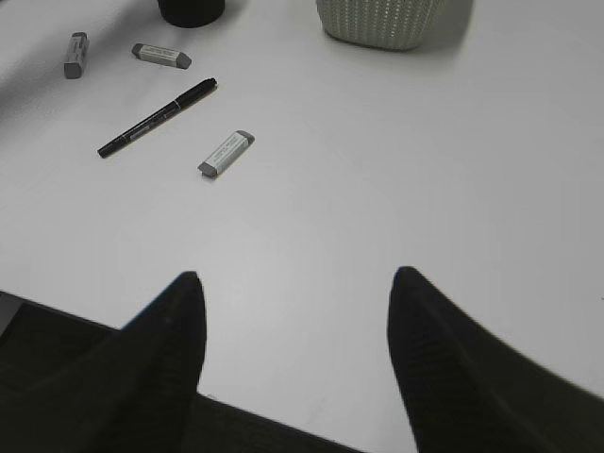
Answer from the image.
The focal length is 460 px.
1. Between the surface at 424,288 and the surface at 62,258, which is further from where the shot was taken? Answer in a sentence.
Between the surface at 62,258 and the surface at 424,288, the more distant from the lens is the surface at 62,258.
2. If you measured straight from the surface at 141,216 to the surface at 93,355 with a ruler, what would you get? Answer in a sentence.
Between the surface at 141,216 and the surface at 93,355, the distance is 34.3 cm.
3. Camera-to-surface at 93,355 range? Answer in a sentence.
The picture puts the surface at 93,355 at a depth of 8.1 cm.
